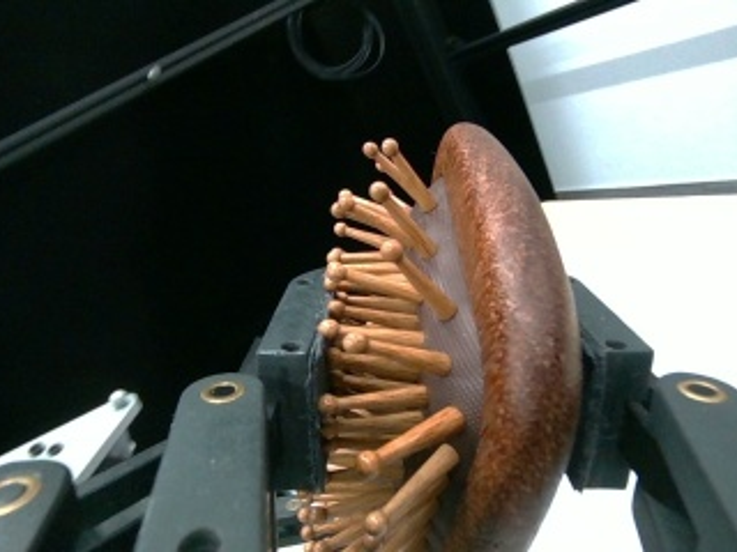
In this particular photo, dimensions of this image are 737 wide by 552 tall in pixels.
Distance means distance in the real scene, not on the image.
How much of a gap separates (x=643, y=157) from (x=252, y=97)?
3.699 ft

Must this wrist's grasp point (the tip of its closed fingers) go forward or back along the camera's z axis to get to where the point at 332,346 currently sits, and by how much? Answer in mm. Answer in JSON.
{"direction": "back", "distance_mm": 22}

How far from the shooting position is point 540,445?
0.066m

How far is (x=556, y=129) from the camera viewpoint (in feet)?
5.254

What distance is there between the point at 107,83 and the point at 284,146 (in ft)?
1.414

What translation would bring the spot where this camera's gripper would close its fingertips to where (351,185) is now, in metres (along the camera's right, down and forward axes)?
(-0.062, -0.273, 1.361)

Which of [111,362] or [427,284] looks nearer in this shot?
[427,284]

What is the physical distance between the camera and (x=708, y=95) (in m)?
1.231

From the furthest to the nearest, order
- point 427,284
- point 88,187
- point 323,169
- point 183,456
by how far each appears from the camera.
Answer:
point 323,169 > point 88,187 > point 427,284 > point 183,456

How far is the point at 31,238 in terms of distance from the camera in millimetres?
1049

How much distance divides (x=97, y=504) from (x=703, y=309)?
0.386 m

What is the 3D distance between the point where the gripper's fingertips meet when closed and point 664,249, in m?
0.385

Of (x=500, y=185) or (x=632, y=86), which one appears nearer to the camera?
(x=500, y=185)

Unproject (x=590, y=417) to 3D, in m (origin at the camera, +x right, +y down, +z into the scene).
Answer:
(0.036, 0.023, 0.080)

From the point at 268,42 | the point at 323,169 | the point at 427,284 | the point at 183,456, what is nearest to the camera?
the point at 183,456

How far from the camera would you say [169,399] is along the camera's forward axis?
4.093ft

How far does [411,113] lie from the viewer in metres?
1.506

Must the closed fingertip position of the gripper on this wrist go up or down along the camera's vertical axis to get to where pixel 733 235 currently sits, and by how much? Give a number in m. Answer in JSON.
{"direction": "up", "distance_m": 0.039}

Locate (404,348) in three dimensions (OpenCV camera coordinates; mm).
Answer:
(6, 13, 87)

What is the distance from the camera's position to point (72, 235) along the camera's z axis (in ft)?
3.574

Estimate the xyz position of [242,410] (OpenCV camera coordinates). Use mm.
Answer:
(-17, 19, 71)

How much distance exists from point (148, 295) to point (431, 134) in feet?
3.058

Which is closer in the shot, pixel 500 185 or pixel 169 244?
pixel 500 185

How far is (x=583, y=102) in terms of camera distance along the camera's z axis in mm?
1480

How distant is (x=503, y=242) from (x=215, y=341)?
130.1cm

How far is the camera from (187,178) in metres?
1.211

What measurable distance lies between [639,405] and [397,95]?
1.506m
